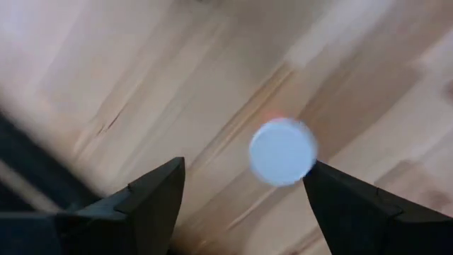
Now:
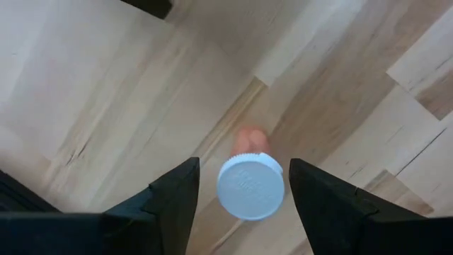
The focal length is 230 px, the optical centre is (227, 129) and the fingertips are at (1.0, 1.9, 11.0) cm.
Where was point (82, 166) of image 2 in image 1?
[111, 138]
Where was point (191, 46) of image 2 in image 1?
[225, 29]
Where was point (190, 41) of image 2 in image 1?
[224, 25]
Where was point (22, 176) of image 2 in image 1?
[51, 146]
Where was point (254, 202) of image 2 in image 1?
[288, 163]
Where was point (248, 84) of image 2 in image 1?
[280, 66]
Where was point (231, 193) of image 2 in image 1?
[264, 157]
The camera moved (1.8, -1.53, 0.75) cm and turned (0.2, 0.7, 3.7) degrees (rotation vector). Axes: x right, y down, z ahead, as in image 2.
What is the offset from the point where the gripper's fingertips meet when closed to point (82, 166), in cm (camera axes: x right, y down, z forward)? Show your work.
Match in image 1: (111, 138)
Lens distortion: small
Corrected for the turn = (111, 138) rotated by (-0.2, -0.7, -3.7) degrees = (108, 146)
Shift in x = 108 - 82 = 26 px
Pixels from centre = 108 - 227 = -119 px
Depth = (focal length * move right - pixels from centre * move ahead) / shift = (230 * 1.8 - (-119) * 0.75) / 26 = (414 - (-89.25)) / 26 = 503.25 / 26 = 19.4 cm
Right of the camera ~ -12.5 cm
Down from the camera ~ 3.2 cm
From the fingertips = (right, down, depth) - fingertips = (-12.5, 3.2, 19.4) - (1.0, 1.9, 11.0) = (-13.5, 1.3, 8.4) cm
Between the fingers? no
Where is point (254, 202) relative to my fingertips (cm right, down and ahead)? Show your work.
Match in image 1: (288, 163)
Lens distortion: small
Corrected for the turn = (288, 163) rotated by (-0.2, -0.7, -3.7) degrees = (287, 160)
Shift in y = 160 - 202 = -42 px
Pixels from centre = 160 - 129 = 31 px
Depth = (focal length * move down - pixels from centre * move ahead) / shift = (230 * (-1.53) - 31 * 0.75) / (-42) = (-351.9 - 23.25) / (-42) = -375.15 / (-42) = 8.9 cm
Right of the camera = (x - centre x) * depth / focal length = (254 - 227) * 8.9 / 230 = 1.0 cm
Down from the camera = (y - centre y) * depth / focal length = (202 - 129) * 8.9 / 230 = 2.8 cm
From the fingertips = (right, down, depth) - fingertips = (1.0, 2.8, 8.9) - (1.0, 1.9, 11.0) = (0.0, 0.9, -2.1) cm
Between the fingers? yes
